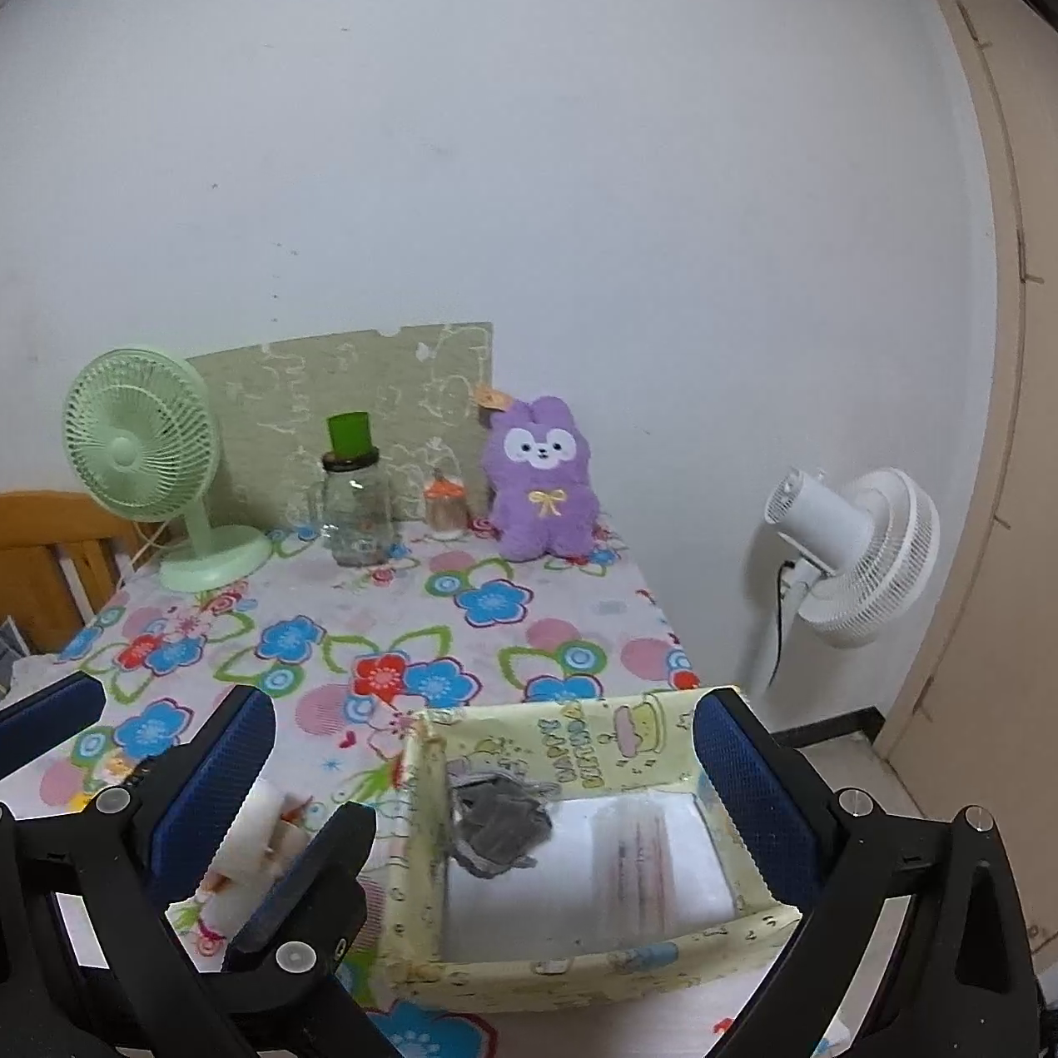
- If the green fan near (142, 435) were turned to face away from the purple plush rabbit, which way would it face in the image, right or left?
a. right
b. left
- b. left
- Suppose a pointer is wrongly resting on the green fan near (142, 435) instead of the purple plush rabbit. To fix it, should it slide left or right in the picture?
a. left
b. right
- b. right
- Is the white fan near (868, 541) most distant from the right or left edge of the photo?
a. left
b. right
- a. left
